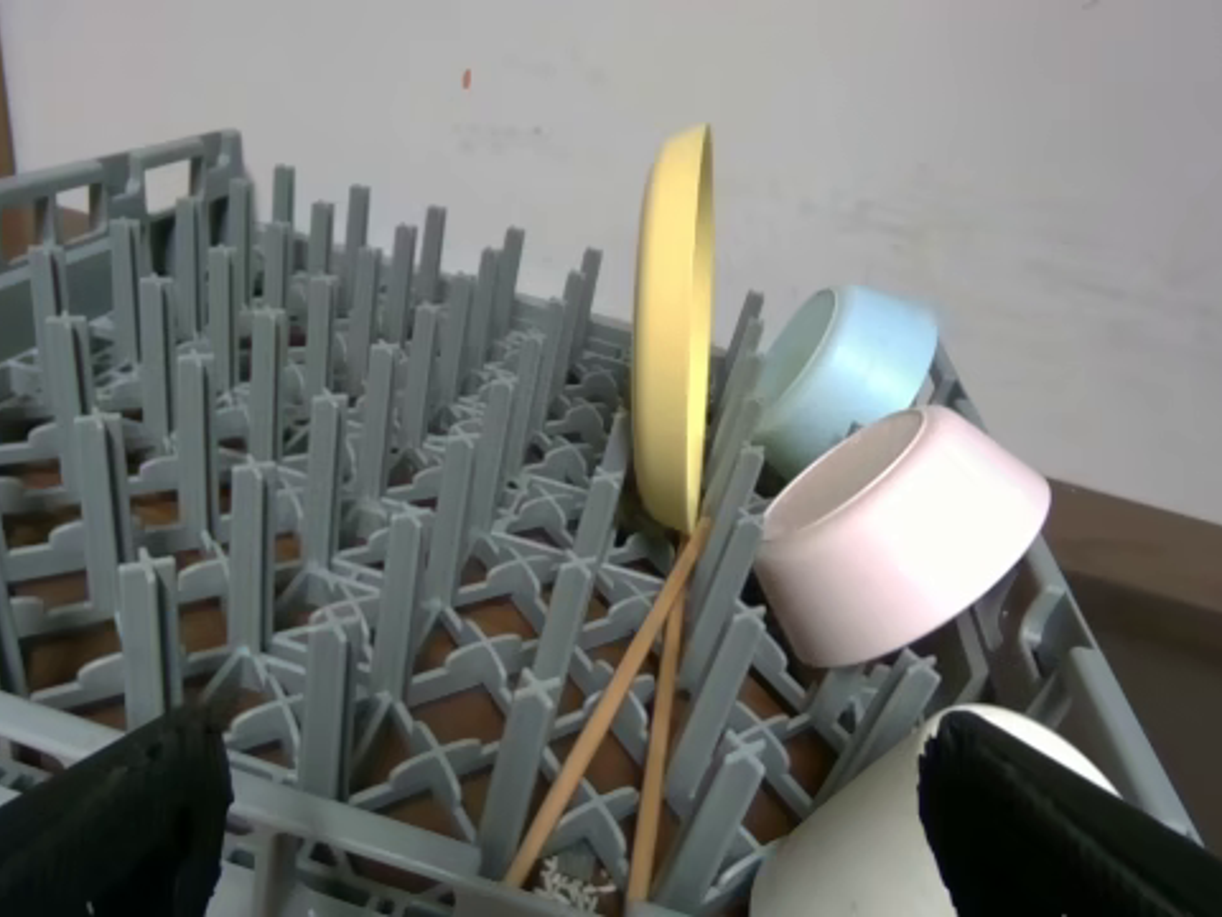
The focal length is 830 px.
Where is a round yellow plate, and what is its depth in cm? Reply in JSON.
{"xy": [678, 212], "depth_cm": 30.0}
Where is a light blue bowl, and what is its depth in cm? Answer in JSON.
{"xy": [854, 352], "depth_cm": 39.4}
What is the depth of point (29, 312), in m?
0.418
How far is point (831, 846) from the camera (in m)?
0.215
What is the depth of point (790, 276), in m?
0.572
